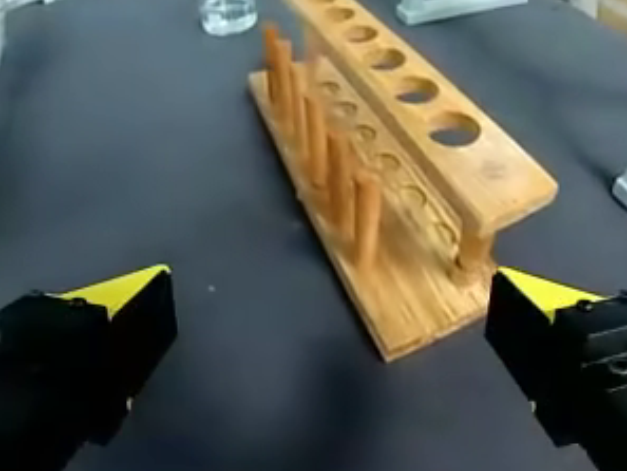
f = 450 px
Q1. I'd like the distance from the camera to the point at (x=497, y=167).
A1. 15 cm

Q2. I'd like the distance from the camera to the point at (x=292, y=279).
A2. 23 cm

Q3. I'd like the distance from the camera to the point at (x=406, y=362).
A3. 19 cm

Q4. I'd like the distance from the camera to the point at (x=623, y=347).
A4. 7 cm

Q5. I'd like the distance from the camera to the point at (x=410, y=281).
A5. 20 cm

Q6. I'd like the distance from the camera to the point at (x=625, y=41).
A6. 35 cm

